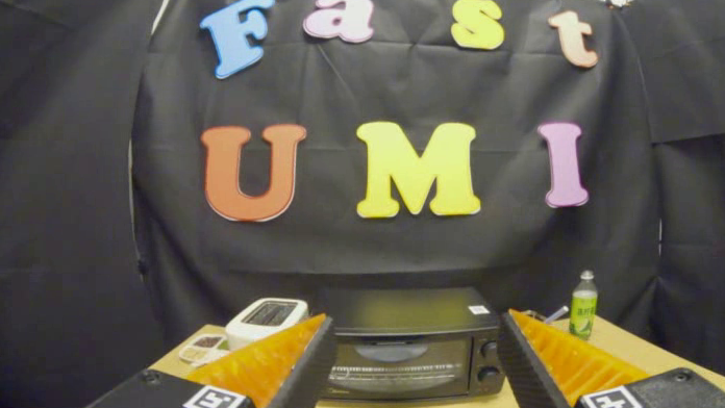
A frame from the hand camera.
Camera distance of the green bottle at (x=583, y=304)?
roughly 23.8 inches

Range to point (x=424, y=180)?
roughly 36.2 inches

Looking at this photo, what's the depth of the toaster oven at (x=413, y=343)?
roughly 19.0 inches

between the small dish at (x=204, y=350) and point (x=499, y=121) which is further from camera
point (x=499, y=121)

